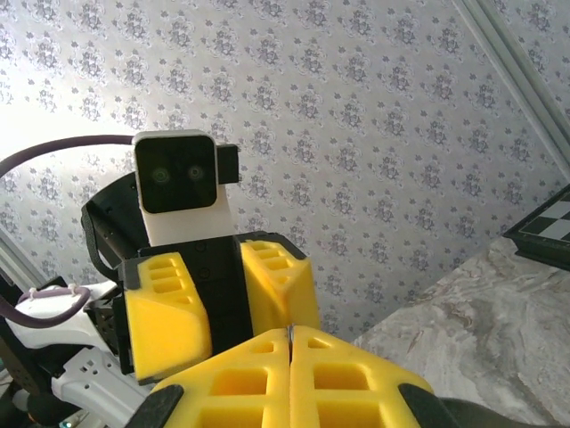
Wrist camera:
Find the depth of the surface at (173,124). 69.3 cm
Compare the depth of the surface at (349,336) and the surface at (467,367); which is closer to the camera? the surface at (467,367)
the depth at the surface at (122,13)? 66.8 cm
